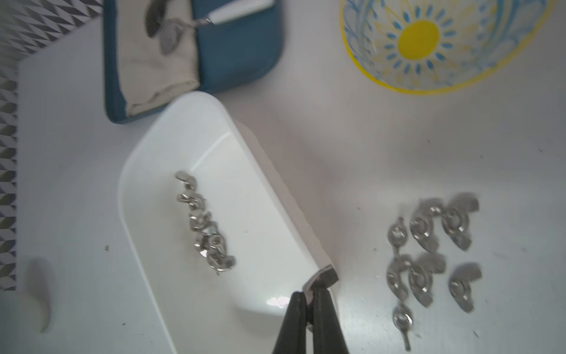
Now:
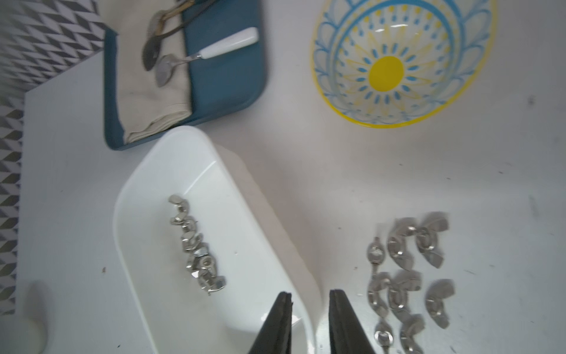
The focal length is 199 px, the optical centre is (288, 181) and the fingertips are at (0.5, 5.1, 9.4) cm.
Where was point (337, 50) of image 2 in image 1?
[366, 11]
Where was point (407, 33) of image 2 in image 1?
out of view
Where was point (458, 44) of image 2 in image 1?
[510, 1]
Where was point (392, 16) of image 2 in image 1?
out of view
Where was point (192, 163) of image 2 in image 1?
[202, 135]
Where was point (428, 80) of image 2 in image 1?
[467, 46]
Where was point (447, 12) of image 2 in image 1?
out of view
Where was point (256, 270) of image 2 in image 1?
[268, 250]
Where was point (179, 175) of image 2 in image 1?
[187, 149]
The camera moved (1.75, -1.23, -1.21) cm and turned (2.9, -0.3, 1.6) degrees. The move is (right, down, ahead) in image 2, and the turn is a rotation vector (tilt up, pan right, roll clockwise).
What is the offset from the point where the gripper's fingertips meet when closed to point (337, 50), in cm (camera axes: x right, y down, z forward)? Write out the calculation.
Match in image 1: (366, 11)
Lens distortion: small, but non-square pixels can throw off triangulation
Depth ≈ 18.3 cm
Right of the camera ≈ 4.5 cm
Down from the camera ≈ -11.3 cm
Offset = (right, down, depth) - fingertips = (4.5, -11.3, 18.3) - (0.5, 5.1, 9.4) = (4.0, -16.4, 8.9) cm
If I closed now, would that point be between the fingertips? no
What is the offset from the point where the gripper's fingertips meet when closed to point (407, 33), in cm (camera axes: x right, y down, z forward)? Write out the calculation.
Match in image 1: out of view, so can't triangulate
Depth ≈ 17.2 cm
Right of the camera ≈ 10.3 cm
Down from the camera ≈ -12.0 cm
Offset = (right, down, depth) - fingertips = (10.3, -12.0, 17.2) - (0.5, 5.1, 9.4) = (9.8, -17.1, 7.8) cm
If I closed now, would that point be between the fingertips? no
